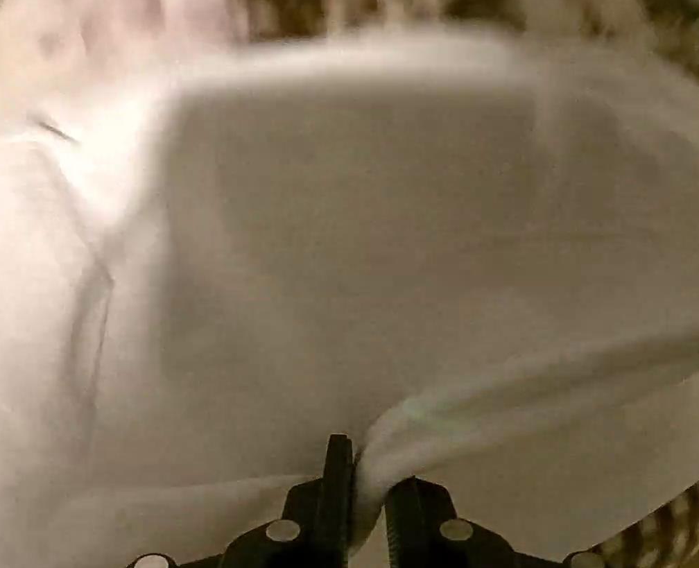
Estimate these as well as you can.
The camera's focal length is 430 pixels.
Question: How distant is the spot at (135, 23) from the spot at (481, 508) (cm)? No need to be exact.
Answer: 26

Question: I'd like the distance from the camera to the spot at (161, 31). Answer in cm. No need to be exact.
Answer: 15

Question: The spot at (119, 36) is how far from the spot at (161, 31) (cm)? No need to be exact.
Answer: 2

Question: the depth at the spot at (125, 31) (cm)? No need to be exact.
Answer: 15

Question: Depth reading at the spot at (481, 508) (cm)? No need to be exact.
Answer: 15

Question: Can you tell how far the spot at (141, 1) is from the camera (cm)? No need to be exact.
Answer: 15

